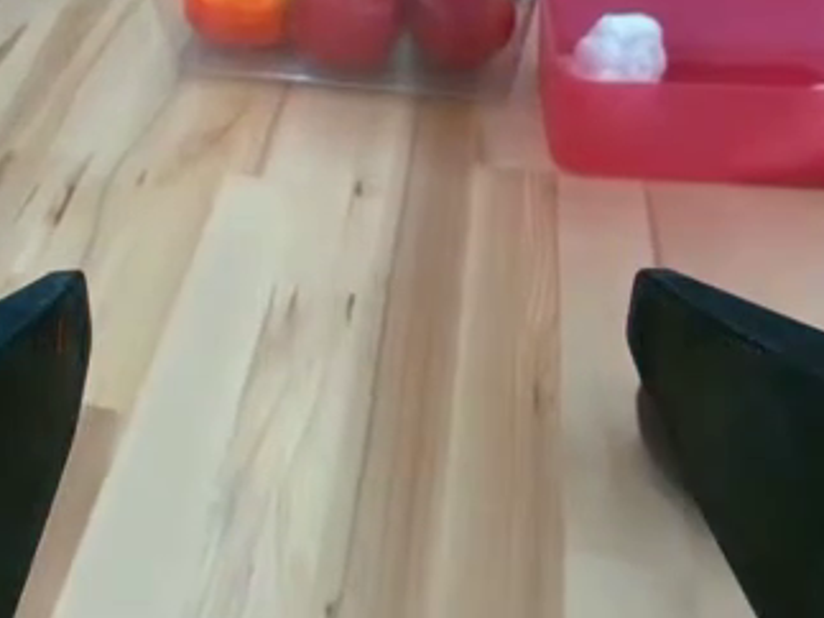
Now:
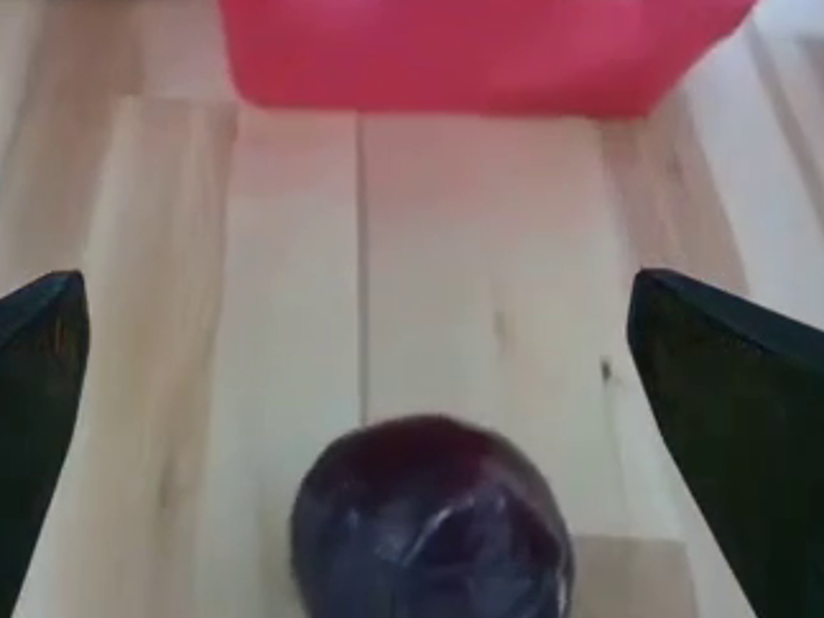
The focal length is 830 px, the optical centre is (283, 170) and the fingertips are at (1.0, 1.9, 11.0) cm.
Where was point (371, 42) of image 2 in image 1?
[655, 125]
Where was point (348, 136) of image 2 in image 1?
[639, 196]
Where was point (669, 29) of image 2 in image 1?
out of view
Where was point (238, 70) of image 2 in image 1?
[555, 148]
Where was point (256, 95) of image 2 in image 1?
[571, 165]
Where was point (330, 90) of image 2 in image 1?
[626, 161]
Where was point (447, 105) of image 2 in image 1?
[713, 177]
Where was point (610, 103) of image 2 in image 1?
out of view
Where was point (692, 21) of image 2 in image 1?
out of view
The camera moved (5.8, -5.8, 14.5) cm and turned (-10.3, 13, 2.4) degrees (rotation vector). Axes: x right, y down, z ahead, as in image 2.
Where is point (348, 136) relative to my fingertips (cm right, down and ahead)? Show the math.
In image 1: (639, 196)
Lens distortion: small
With the camera's turn undone = (639, 196) rotated by (10.3, -13, -2.4) degrees = (433, 38)
Parallax in y = 38 − 136 = -98 px
Pixels from centre = 38 − 170 = -132 px
Depth = (focal length × move down − pixels from centre × move ahead) ÷ parallax = (830 × (-5.8) − (-132) × 14.5) ÷ (-98) = (-4814 − (-1914)) ÷ (-98) = -2900 ÷ (-98) = 29.6 cm
Right of the camera = (x − centre x) × depth ÷ focal length = (348 − 283) × 29.6 ÷ 830 = 2.3 cm
Down from the camera = (y − centre y) × depth ÷ focal length = (136 − 170) × 29.6 ÷ 830 = -1.2 cm
Offset = (right, down, depth) − fingertips = (2.3, -1.2, 29.6) − (1.0, 1.9, 11.0) = (1.3, -3.1, 18.6) cm
If I closed now, would that point be between the fingertips? no
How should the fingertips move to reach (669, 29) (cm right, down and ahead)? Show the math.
In image 1: out of view, so can't triangulate
Depth ≈ 27.6 cm
Right of the camera = (x − centre x) × depth ÷ focal length = (669 − 283) × 27.6 ÷ 830 = 12.8 cm
Down from the camera = (y − centre y) × depth ÷ focal length = (29 − 170) × 27.6 ÷ 830 = -4.7 cm
Offset = (right, down, depth) − fingertips = (12.8, -4.7, 27.6) − (1.0, 1.9, 11.0) = (11.8, -6.6, 16.6) cm
If I closed now, would that point be between the fingertips? no
